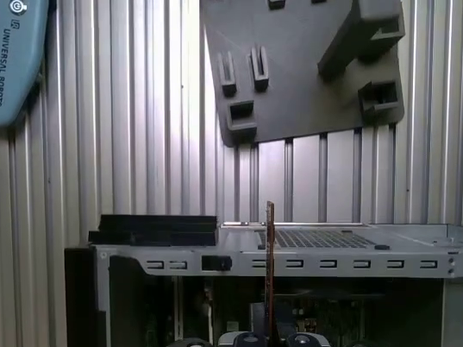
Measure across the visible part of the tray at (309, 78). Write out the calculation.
Real size ≈ 20.7 cm
Edges: (212, 73), (399, 73)
Size in the image = 399 - 212 = 187 px
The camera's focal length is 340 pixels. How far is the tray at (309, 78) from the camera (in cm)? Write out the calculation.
Depth = focal length * real size / size in the image = 340 * 20.7 / 187 = 37.6 cm
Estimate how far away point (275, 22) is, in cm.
36.9
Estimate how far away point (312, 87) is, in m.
0.375
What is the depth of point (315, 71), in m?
0.373
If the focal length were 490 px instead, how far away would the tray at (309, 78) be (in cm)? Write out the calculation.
Depth = focal length * real size / size in the image = 490 * 20.7 / 187 = 54.2 cm
